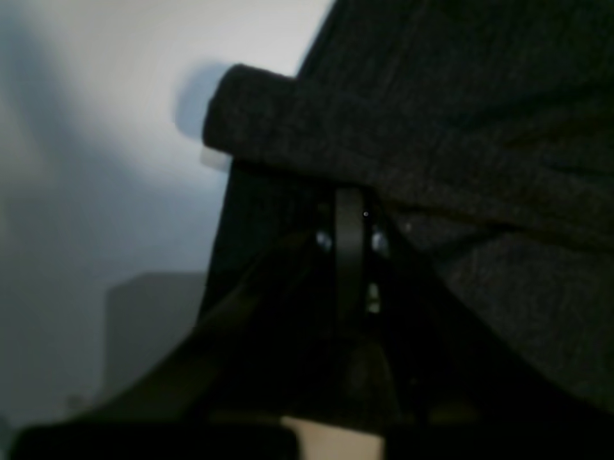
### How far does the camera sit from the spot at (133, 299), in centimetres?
It's roughly 11.1 centimetres from the lens.

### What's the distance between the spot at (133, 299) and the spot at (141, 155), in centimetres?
Looks like 4.3 centimetres.

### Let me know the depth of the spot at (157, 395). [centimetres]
The spot at (157, 395) sits about 5.4 centimetres away.

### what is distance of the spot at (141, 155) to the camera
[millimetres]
It's about 110 millimetres away.

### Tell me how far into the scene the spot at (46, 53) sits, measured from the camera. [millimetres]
Approximately 116 millimetres.

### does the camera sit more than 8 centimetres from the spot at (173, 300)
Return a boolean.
true

